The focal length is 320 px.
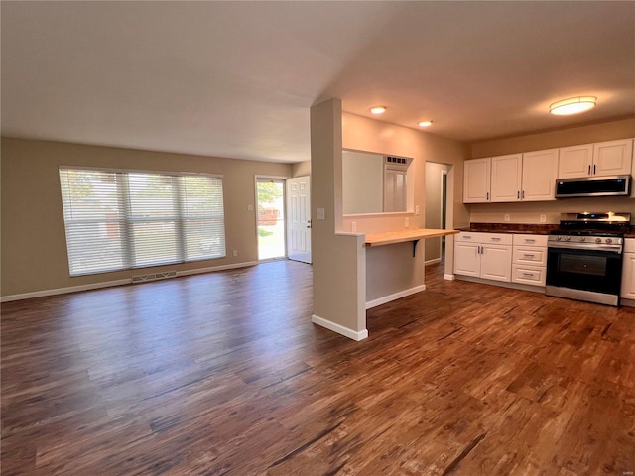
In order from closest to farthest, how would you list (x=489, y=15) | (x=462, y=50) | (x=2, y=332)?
(x=489, y=15)
(x=462, y=50)
(x=2, y=332)

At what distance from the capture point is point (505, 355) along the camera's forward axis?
8.82ft

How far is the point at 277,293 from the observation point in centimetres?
480

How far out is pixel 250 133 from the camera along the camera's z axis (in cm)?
447

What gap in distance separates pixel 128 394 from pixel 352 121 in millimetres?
3229

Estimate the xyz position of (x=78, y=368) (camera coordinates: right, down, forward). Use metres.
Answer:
(-1.99, 1.09, 2.63)

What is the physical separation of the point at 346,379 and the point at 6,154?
18.1ft

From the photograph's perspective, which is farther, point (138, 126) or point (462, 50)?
point (138, 126)

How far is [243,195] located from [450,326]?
5.08 meters

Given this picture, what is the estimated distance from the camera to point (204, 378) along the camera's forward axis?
2445 millimetres

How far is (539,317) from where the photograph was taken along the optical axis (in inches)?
139

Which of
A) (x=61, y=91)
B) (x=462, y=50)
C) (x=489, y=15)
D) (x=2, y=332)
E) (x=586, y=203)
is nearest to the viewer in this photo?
(x=489, y=15)

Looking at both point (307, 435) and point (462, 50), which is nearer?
point (307, 435)

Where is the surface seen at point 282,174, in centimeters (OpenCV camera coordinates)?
(-85, -155, 763)

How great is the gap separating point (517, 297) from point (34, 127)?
21.8 ft

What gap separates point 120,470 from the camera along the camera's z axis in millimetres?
1592

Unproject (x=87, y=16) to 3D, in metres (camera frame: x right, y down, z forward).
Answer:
(-1.25, -1.21, 1.72)

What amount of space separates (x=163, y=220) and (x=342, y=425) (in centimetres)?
531

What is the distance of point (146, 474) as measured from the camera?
1562mm

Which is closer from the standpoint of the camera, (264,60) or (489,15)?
(489,15)

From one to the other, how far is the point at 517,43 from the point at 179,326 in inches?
155

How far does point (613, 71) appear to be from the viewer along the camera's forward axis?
2.58 metres

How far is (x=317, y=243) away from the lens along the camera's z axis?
3418 mm
